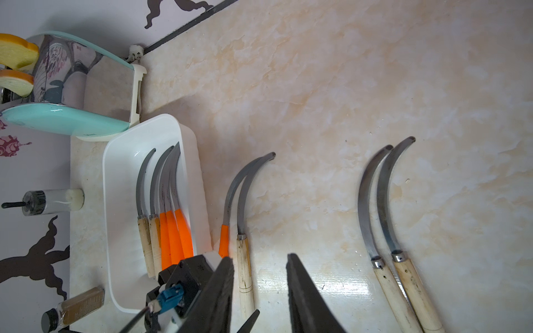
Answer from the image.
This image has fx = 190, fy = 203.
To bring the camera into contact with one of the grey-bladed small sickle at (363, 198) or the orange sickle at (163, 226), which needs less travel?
The grey-bladed small sickle.
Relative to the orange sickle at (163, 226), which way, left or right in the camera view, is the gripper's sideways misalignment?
Right.
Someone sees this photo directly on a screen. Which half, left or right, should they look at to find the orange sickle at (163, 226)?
Left.
